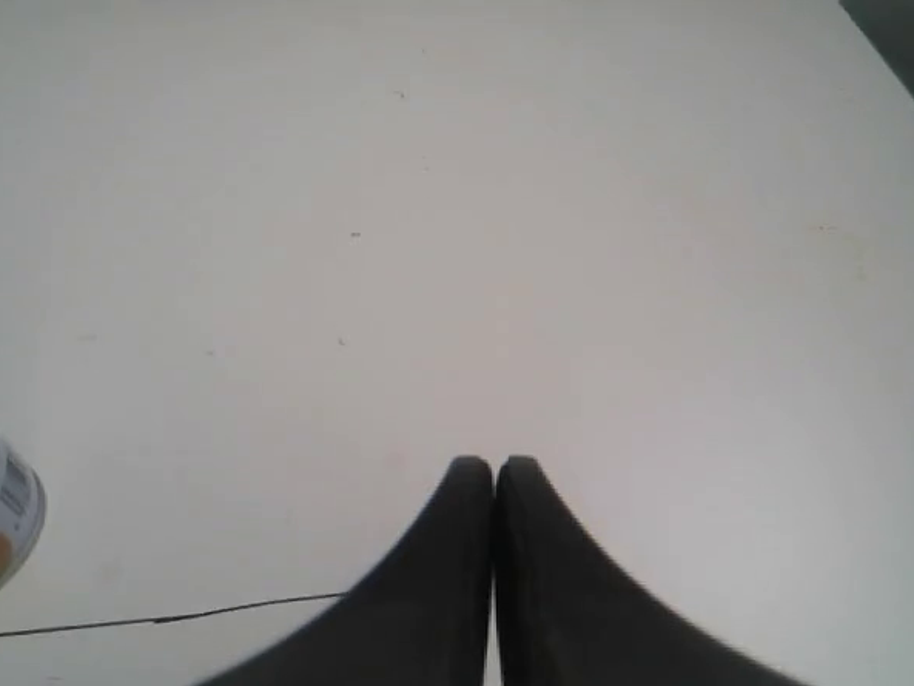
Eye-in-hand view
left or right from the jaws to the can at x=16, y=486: left
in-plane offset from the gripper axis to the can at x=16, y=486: 14 centimeters to the left, then 5 centimeters down
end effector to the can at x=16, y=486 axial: 11 centimeters
